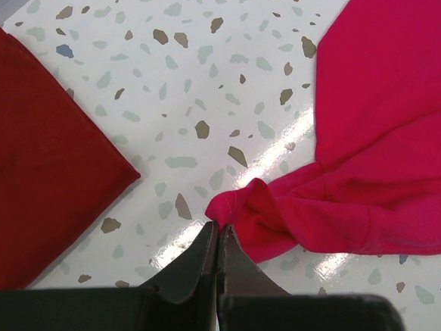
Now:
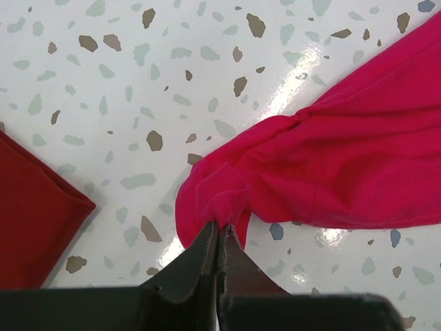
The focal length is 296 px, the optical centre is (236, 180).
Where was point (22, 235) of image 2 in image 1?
[73, 189]
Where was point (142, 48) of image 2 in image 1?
[206, 49]
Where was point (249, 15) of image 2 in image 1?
[304, 38]
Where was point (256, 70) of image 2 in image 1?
[302, 85]
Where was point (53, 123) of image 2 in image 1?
[116, 98]
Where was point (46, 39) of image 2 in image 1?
[125, 27]
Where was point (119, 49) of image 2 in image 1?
[186, 46]
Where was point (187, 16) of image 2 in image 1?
[250, 29]
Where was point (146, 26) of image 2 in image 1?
[213, 31]
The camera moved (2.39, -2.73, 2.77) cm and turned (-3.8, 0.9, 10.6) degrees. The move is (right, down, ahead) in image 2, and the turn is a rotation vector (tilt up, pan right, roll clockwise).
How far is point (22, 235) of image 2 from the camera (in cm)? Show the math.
Match in image 1: (73, 189)
Lens distortion: small
Corrected for the turn = (73, 189) rotated by (3.8, -0.9, -10.6) degrees = (70, 200)
Parallax in x = 70 - 22 = 48 px
Pixels from centre = 70 - 236 = -166 px
Depth = (focal length × move right - pixels from centre × move ahead) / parallax = (296 × 2.39 - (-166) × 2.77) / 48 = (707.44 - (-459.82)) / 48 = 1167.26 / 48 = 24.3 cm
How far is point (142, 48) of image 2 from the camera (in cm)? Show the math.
Match in image 1: (206, 49)
Lens distortion: small
Corrected for the turn = (206, 49) rotated by (3.8, -0.9, -10.6) degrees = (174, 33)
Parallax in x = 174 - 142 = 32 px
Pixels from centre = 174 - 236 = -62 px
Depth = (focal length × move right - pixels from centre × move ahead) / parallax = (296 × 2.39 - (-62) × 2.77) / 32 = (707.44 - (-171.74)) / 32 = 879.18 / 32 = 27.5 cm
